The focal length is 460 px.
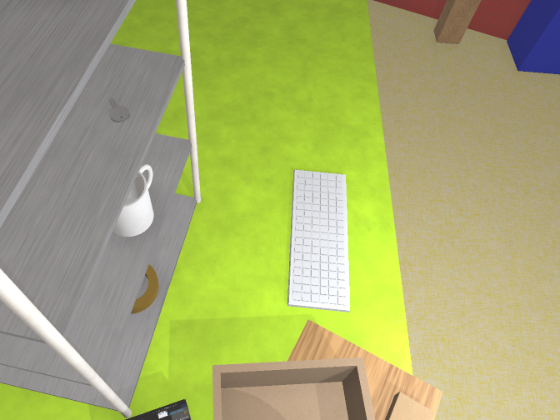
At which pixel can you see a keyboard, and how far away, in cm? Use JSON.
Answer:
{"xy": [319, 242], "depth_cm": 104.9}

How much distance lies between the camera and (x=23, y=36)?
437 millimetres

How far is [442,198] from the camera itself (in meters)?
2.223

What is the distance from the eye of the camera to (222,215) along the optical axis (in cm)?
107.9

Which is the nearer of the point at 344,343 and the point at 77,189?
the point at 77,189

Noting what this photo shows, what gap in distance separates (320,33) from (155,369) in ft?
3.716

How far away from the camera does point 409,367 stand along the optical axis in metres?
0.930

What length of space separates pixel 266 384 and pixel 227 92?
2.636 ft

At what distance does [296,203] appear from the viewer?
3.614ft

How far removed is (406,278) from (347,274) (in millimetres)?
1040

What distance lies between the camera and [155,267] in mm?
977

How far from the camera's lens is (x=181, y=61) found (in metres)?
0.740

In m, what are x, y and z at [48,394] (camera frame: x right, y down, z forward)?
(-0.428, 0.342, 0.825)

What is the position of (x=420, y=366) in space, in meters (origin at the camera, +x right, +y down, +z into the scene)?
(0.526, 0.588, 1.773)

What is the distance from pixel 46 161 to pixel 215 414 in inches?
18.30

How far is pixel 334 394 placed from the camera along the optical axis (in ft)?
2.892

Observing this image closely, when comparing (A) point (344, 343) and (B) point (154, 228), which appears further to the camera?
(A) point (344, 343)

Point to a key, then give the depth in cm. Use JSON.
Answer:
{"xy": [118, 112], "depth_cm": 66.1}

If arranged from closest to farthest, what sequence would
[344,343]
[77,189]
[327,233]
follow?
1. [77,189]
2. [344,343]
3. [327,233]
